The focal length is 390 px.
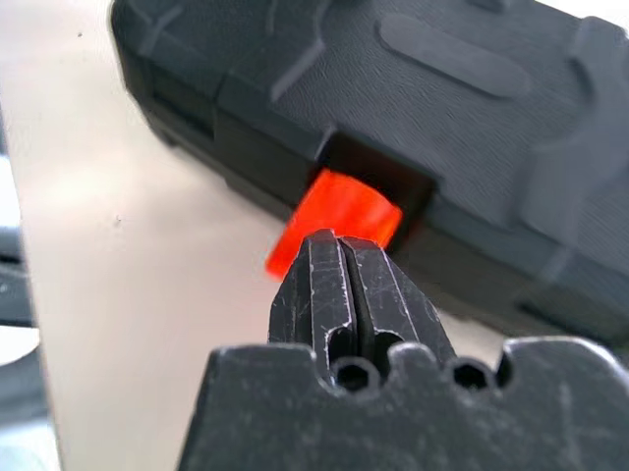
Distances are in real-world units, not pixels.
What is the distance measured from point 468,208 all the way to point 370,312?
66 mm

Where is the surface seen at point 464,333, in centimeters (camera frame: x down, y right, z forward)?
(3.9, 5.9, 15.0)

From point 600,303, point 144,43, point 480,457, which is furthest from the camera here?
point 144,43

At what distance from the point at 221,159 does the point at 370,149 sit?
6.2 cm

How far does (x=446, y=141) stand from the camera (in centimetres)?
12.1

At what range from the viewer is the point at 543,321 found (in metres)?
0.122

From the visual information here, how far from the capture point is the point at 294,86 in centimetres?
12.8

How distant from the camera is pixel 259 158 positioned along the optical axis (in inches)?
5.35

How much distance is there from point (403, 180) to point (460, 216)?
2.0 cm

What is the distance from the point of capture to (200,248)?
0.552 feet

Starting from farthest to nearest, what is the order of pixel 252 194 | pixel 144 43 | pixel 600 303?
pixel 252 194, pixel 144 43, pixel 600 303

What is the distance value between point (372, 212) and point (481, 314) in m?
0.058

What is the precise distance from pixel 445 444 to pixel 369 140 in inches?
3.62

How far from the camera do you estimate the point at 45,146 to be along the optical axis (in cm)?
18.2

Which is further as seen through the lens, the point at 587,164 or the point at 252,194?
the point at 252,194

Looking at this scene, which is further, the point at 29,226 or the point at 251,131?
the point at 29,226

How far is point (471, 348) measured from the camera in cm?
14.9

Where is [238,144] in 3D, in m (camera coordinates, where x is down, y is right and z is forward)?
(-0.031, -0.026, 0.137)

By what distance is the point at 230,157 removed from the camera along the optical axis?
0.146m

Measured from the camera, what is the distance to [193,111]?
0.140 m

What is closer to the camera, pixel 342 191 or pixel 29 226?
pixel 342 191

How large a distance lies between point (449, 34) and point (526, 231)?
0.267ft

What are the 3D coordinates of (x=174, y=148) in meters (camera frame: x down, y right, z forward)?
(-0.041, -0.067, 0.190)
